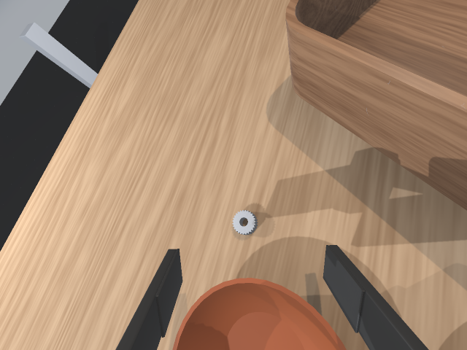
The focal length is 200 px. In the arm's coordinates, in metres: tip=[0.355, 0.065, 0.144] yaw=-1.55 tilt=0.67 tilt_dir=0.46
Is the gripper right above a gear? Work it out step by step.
Gear: pixel (240, 221)
Where the gripper would land if lowered straight down: (266, 258)
Offset right in the image ~ -0.019 m
Offset up in the image ~ 0.031 m
Image right, in the arm's axes = (cos(yaw), sin(yaw)) = (cos(-1.55), sin(-1.55)) = (0.021, -1.000)
Image up, in the arm's axes = (-sin(yaw), cos(yaw)) = (1.000, 0.021)
Move = offset right * image right + offset up * image up = -0.019 * (0.021, -1.000) + 0.031 * (1.000, 0.021) = (0.031, 0.020) m
Goal = tip + move = (0.355, 0.065) + (0.031, 0.020) = (0.386, 0.085) m
Length of the move = sqrt(0.031**2 + 0.020**2) = 0.037 m
Lined up (within 0.02 m)? 0.037 >= 0.02, so no
